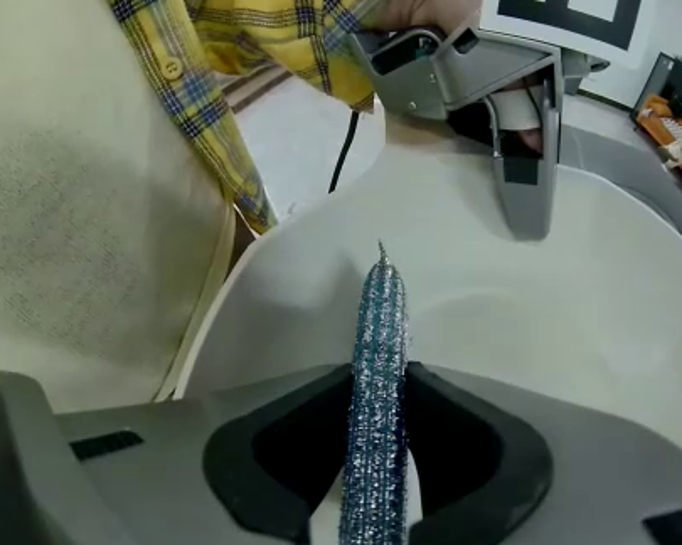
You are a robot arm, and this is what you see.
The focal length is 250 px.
What's the depth of point (500, 158) in this frame? Tell me briefly. Answer: Approximately 11.2 cm.
Give the 3D distance separating point (500, 158) and point (596, 278). Tell me briefly. Answer: My estimate is 12.5 cm.
please estimate depth for point (576, 370)
Tell me briefly. Answer: Maybe 13.8 cm.
camera to point (596, 278) distance pls
Tell me briefly. Answer: The depth is 13.3 cm.
Can you measure point (576, 370) to point (177, 113)? Tell me briefly. Answer: I'd say 33.2 cm.
What's the z-distance of point (428, 37) from the camera? Tell me briefly. Answer: Close to 9.3 cm.
Point (536, 26) is how far from the camera? Tell me briefly. Answer: Roughly 4.8 cm from the viewpoint.
Work out how far point (374, 389) is from the camera's viewpoint. Tell me briefly. Answer: That's 9.6 cm.
